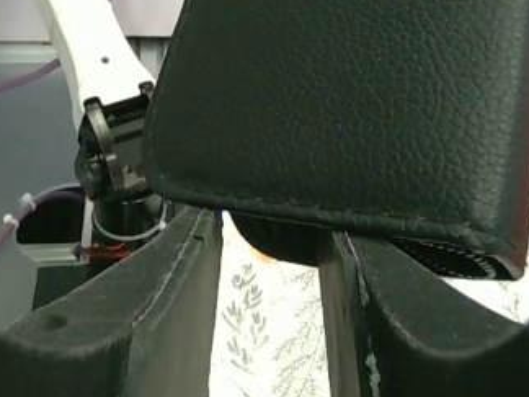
Prompt: Should you shift left or right to be lined up with the black pouch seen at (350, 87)?
Response: Right.

